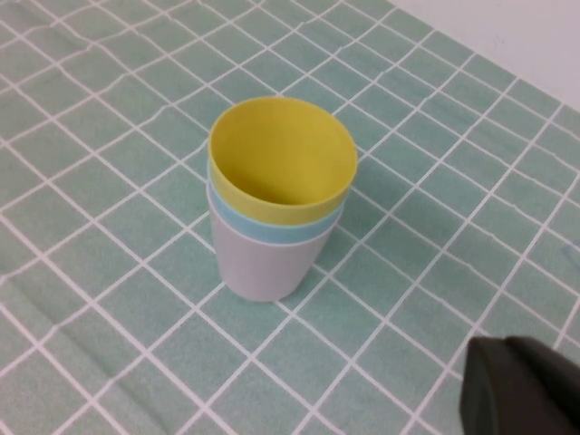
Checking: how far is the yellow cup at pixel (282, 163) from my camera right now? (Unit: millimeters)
About 318 millimeters.
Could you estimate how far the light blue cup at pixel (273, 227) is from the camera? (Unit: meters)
The depth is 0.270 meters.
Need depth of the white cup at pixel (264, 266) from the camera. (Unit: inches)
Maybe 12.1 inches.
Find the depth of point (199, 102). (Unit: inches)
Roughly 18.0 inches.
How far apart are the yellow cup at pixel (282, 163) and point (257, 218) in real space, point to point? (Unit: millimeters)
Looks like 63 millimeters.
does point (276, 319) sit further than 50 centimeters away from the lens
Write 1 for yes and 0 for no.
0
